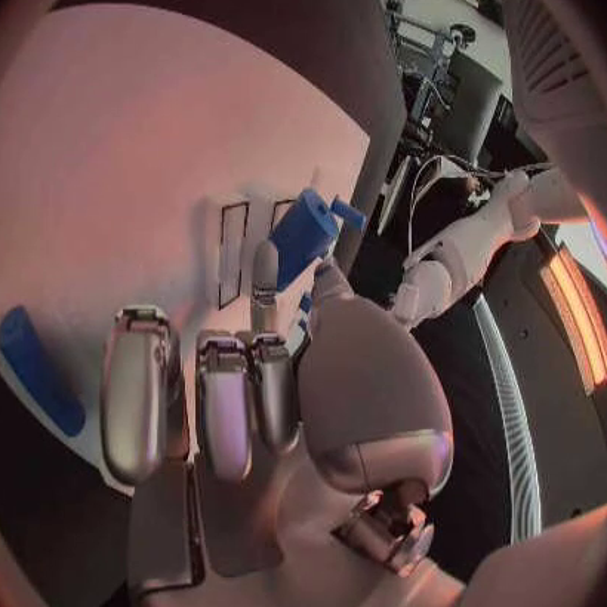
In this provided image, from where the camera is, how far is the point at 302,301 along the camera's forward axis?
277 mm

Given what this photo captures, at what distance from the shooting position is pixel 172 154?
0.061 m

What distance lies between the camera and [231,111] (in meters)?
0.073

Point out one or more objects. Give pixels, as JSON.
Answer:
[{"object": "blue block", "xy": [301, 239]}, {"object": "blue strip", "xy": [39, 372]}]

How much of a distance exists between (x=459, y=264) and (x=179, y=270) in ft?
1.412

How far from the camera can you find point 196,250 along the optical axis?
0.096m

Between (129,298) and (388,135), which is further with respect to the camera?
(388,135)

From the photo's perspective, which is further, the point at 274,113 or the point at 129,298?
the point at 274,113

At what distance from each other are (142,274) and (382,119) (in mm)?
364

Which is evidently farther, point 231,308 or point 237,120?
point 231,308

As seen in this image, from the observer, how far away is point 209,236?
3.92 inches

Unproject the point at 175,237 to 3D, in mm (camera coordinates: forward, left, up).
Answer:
(81, 60, 25)

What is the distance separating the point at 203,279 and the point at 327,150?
0.463 ft

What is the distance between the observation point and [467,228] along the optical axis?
32.4 centimetres

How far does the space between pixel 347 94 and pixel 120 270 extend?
0.666 ft

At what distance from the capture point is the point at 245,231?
0.108 meters

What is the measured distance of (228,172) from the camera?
9.1 cm

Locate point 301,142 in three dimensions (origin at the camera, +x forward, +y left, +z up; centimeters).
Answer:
(12.8, 0.1, 9.3)
